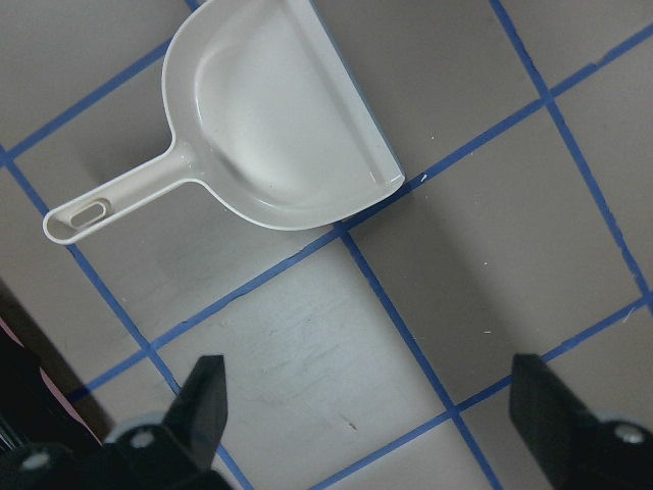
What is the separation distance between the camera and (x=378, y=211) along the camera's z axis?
0.484 m

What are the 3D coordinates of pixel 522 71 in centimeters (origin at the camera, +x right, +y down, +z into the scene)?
(18.3, -16.8, 46.4)

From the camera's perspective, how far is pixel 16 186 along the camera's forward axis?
1.540 ft

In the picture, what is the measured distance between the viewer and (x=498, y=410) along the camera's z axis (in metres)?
0.525

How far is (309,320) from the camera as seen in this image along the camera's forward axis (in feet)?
1.644

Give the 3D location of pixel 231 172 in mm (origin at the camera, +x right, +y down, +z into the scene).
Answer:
(-102, -71, 469)

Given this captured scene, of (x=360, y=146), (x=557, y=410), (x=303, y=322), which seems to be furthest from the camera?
(x=303, y=322)

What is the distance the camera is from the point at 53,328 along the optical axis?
0.495 metres

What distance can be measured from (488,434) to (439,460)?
62 mm

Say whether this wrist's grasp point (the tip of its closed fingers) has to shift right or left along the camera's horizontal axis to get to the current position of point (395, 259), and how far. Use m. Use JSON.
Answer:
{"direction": "right", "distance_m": 0.051}

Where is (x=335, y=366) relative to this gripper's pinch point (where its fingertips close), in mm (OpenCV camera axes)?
(-11, 93, 352)

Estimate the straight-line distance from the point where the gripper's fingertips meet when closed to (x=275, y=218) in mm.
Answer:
323

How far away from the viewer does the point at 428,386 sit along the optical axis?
1.698ft

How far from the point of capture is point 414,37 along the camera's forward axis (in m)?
0.456

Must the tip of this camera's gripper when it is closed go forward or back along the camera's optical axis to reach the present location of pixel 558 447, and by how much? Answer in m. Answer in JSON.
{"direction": "back", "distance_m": 0.047}

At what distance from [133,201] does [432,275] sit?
295 millimetres

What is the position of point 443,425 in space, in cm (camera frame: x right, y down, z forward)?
(12.0, 20.0, 52.6)

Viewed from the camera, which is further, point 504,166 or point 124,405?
point 124,405

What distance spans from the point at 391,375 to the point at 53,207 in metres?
0.386

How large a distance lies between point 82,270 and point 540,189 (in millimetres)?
473

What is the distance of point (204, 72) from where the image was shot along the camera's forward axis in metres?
0.452

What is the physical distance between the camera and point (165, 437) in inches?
3.81

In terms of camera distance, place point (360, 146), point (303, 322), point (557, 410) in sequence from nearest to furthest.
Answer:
point (557, 410), point (360, 146), point (303, 322)

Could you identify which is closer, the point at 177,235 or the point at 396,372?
the point at 177,235

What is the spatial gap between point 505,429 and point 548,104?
34.9 centimetres

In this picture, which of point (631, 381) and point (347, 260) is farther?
point (631, 381)

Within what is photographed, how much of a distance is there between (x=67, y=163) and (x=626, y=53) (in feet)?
1.829
